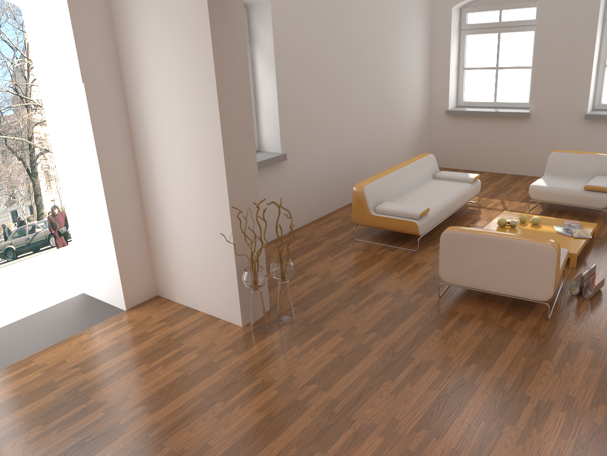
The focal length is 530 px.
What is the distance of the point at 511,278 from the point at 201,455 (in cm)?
270

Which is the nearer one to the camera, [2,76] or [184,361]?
[184,361]

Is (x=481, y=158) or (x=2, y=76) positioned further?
(x=481, y=158)

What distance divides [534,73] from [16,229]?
7.38 m

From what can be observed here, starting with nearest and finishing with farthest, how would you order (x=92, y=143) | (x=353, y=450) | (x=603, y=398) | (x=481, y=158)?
(x=353, y=450), (x=603, y=398), (x=92, y=143), (x=481, y=158)

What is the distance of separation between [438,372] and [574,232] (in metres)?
2.84

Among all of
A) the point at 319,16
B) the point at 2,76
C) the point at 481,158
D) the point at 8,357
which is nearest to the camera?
the point at 8,357

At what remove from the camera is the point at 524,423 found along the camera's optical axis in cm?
310

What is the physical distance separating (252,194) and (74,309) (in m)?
2.32

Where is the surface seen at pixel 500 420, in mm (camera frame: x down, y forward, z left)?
(1146, 3133, -1175)

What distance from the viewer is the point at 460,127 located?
29.0ft

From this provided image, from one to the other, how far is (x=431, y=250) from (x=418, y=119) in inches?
149

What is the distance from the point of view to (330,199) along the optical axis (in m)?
7.10

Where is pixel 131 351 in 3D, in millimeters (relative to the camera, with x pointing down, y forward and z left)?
(959, 4100, 1338)

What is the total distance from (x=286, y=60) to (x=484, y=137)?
4.17m

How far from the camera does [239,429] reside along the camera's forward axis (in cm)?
319

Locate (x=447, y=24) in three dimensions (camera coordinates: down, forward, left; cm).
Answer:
(-327, 847, -232)

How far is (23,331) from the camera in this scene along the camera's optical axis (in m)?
4.78

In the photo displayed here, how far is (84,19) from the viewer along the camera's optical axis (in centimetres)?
404

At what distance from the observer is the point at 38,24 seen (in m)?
4.24

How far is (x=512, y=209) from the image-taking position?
22.4 ft

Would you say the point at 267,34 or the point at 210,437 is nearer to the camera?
the point at 210,437

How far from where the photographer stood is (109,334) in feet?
14.3
